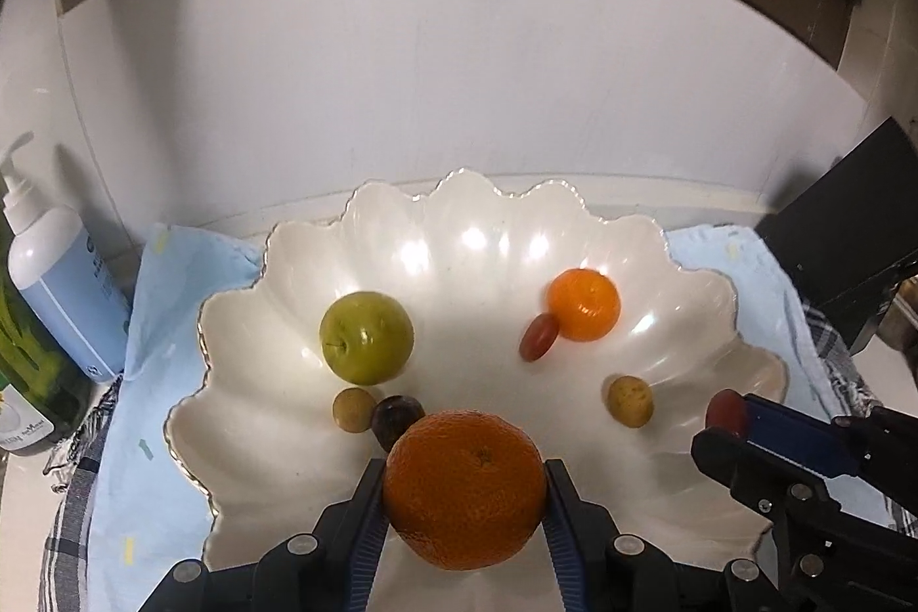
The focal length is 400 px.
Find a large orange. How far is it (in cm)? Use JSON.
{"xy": [465, 490], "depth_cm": 9.2}
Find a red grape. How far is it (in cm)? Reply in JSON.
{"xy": [539, 335], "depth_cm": 22.0}
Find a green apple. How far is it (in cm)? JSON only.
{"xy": [366, 335], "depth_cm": 18.6}
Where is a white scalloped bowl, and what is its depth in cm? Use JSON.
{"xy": [700, 308], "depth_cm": 20.4}
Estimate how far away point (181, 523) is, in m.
0.160
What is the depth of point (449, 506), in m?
0.090
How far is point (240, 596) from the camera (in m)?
0.063
